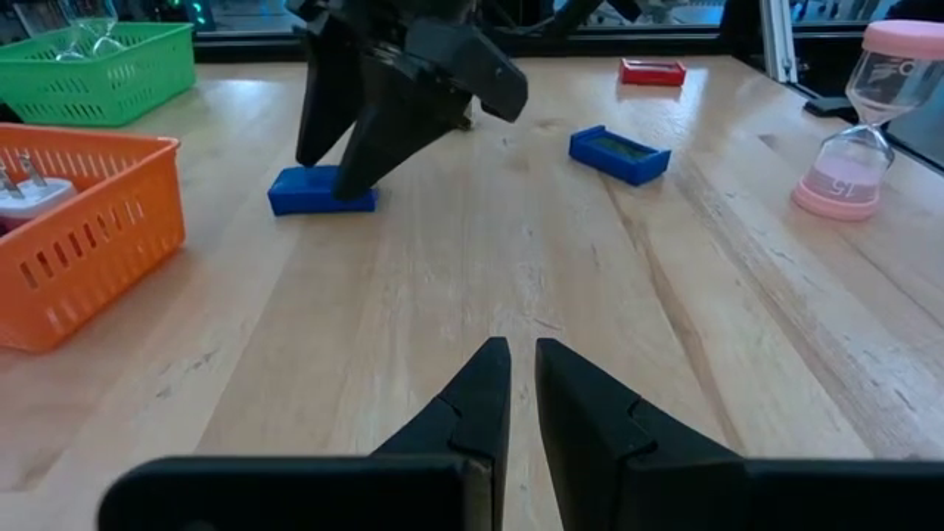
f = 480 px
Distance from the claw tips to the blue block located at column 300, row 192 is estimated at 8.4 in.
